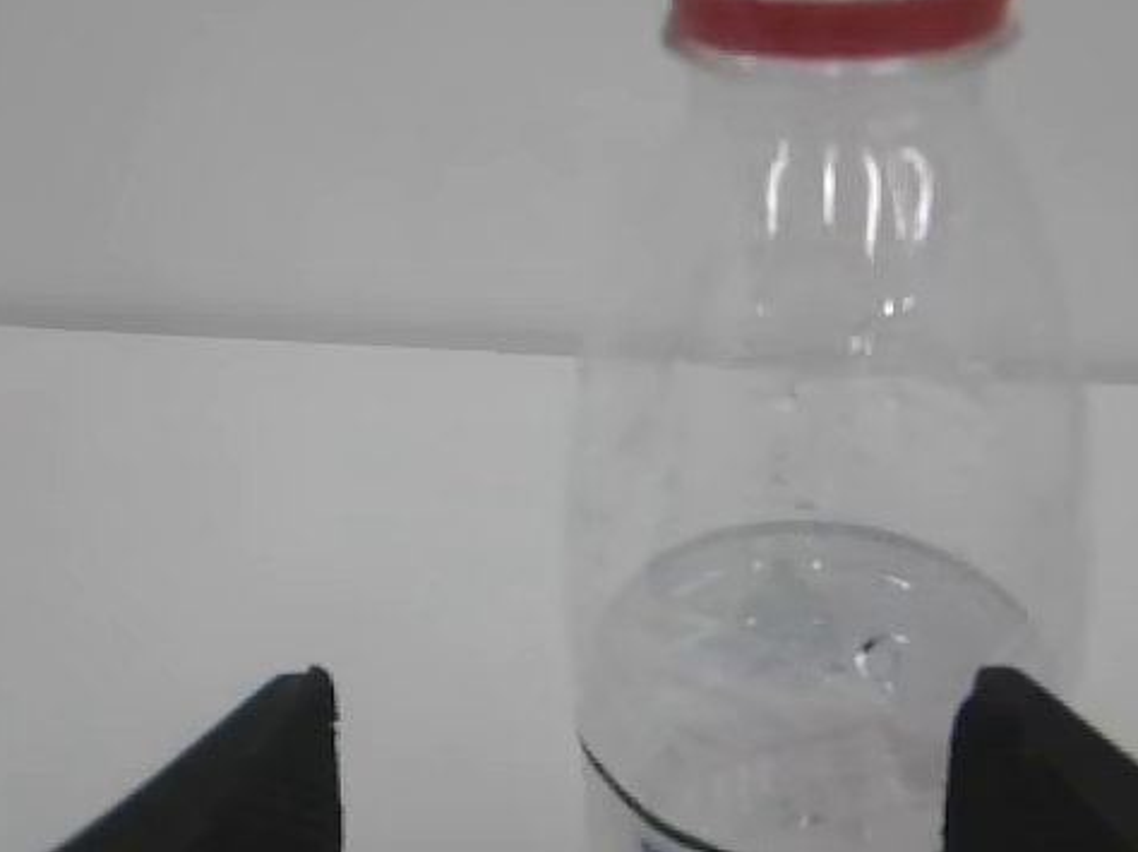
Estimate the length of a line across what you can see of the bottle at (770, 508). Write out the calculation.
Physical size ≈ 16.4 cm
Endpoints: (572, 508), (1081, 508)
Size in the image = 1081 - 572 = 509 px
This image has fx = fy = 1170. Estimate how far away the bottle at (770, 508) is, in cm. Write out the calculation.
Depth = focal length · physical size / size in the image = 1170 · 16.4 / 509 = 37.7 cm
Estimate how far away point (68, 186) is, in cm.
48.3
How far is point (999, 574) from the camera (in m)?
0.354
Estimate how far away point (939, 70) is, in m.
0.404
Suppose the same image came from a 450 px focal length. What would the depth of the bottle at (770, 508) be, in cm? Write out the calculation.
Depth = focal length · physical size / size in the image = 450 · 16.4 / 509 = 14.5 cm
